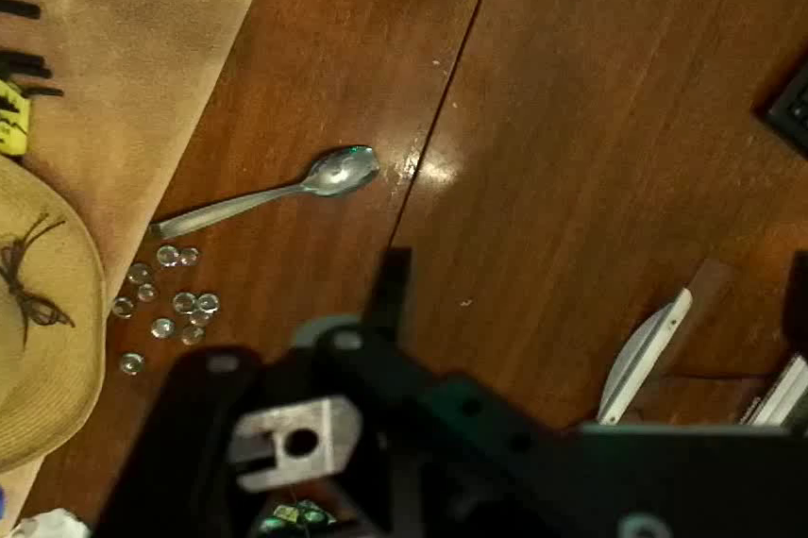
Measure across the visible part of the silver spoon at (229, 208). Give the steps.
True size ≈ 20.7 cm
Opposite edges: (150, 235), (377, 159)
Apparent size = √((377 - 150)² + (235 - 159)²) = 239 px
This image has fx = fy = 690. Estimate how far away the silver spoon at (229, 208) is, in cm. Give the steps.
Depth = focal length · true size / apparent size = 690 · 20.7 / 239 = 59.8 cm
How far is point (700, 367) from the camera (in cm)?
73.1
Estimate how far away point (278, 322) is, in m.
0.646
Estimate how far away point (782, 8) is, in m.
0.613
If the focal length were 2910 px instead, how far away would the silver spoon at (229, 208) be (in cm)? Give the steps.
Depth = focal length · true size / apparent size = 2910 · 20.7 / 239 = 252.0 cm
